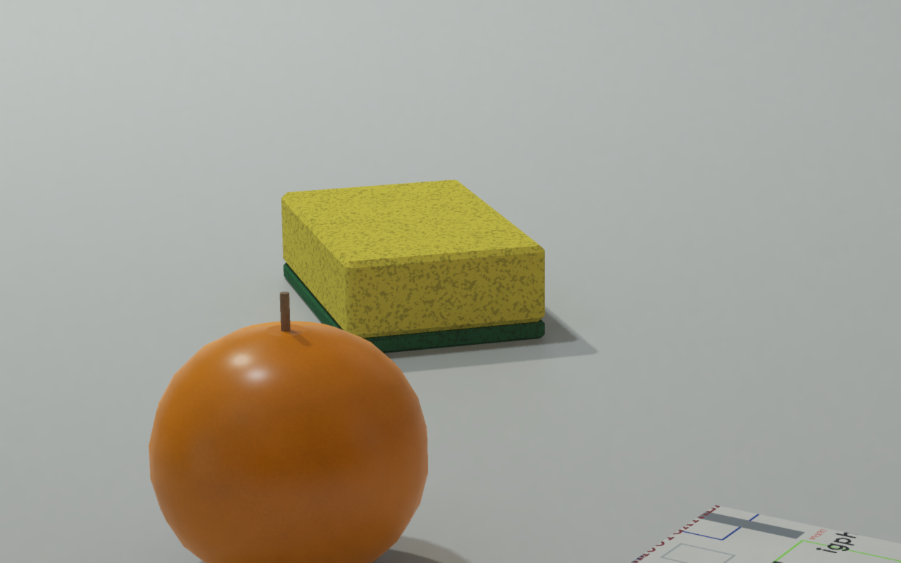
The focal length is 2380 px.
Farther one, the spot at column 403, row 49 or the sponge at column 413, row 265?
the spot at column 403, row 49
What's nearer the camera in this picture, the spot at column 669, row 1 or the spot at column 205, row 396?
the spot at column 205, row 396
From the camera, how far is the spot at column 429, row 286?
~0.830 m
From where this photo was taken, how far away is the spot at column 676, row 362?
~0.819 m
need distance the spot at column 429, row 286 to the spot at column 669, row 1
~0.793 m
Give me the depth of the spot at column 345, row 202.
~0.905 m
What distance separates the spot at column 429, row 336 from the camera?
~0.835 m
